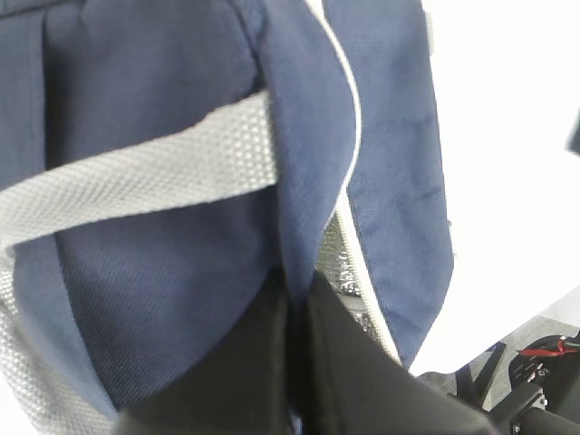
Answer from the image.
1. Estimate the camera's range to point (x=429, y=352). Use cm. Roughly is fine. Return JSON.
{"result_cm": 48}
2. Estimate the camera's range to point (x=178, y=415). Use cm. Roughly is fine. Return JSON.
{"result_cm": 6}
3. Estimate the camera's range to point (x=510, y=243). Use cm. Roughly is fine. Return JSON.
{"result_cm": 53}
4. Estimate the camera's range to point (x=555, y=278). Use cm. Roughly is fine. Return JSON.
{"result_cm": 60}
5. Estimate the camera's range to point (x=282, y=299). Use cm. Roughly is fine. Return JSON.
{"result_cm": 10}
